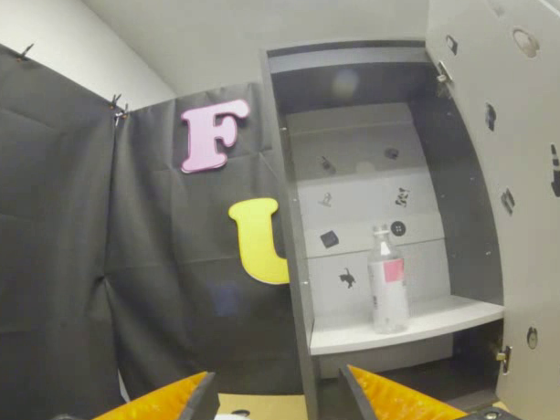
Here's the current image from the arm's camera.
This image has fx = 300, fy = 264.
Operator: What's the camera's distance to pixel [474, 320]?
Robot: Roughly 40.4 centimetres from the viewpoint.
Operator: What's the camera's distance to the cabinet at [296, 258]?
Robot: Roughly 44.3 centimetres from the viewpoint.
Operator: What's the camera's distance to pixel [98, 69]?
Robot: Roughly 172.5 centimetres from the viewpoint.
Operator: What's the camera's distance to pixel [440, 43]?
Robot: Roughly 44.7 centimetres from the viewpoint.
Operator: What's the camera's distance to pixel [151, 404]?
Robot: Roughly 9.6 centimetres from the viewpoint.
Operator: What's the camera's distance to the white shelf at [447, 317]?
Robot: Roughly 46.5 centimetres from the viewpoint.
